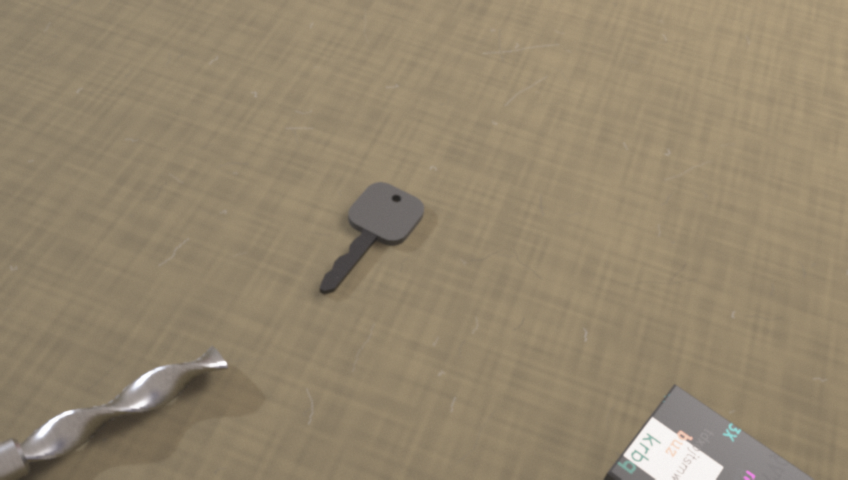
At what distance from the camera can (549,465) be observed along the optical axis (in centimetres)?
31.2

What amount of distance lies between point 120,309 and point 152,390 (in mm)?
41

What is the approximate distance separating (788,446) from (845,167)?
147mm

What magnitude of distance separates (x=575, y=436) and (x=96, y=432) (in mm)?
154

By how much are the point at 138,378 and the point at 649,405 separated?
171 millimetres

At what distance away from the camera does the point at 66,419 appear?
29.4cm

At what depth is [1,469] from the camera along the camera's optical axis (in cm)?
28.2

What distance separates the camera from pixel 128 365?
0.320m

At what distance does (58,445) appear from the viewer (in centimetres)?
29.2

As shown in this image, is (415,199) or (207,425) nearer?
(207,425)

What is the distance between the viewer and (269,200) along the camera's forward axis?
0.371 metres

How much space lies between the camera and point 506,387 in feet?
1.078

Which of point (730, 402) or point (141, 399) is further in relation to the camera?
point (730, 402)

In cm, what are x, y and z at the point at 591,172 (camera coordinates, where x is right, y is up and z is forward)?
(6.9, 2.8, 39.7)

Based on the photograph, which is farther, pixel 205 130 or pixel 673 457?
pixel 205 130

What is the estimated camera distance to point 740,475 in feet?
0.877

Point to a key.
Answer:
[375, 226]

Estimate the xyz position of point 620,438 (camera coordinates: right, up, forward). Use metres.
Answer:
(0.066, -0.066, 0.320)
